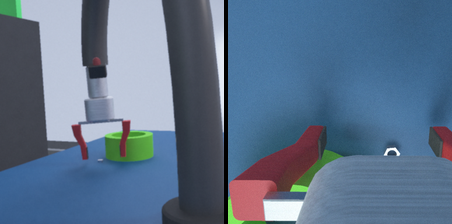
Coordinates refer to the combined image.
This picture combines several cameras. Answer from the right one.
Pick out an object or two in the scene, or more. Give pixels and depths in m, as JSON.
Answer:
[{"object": "nut", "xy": [391, 148], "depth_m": 0.179}]

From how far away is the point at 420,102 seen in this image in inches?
6.78

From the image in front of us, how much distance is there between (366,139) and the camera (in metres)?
0.185

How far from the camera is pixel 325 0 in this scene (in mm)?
162

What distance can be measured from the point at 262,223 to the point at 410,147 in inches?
5.01

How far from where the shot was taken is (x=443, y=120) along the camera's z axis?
17.4cm

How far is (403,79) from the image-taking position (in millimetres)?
170

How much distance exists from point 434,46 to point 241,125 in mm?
140

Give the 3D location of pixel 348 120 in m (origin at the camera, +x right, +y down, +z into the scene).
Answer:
(0.006, 0.006, 0.182)

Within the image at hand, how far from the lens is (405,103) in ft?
0.571

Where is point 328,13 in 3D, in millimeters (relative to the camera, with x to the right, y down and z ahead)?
(-6, -60, 164)

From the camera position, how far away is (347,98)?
178 millimetres

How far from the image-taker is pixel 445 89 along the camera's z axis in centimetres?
16.8
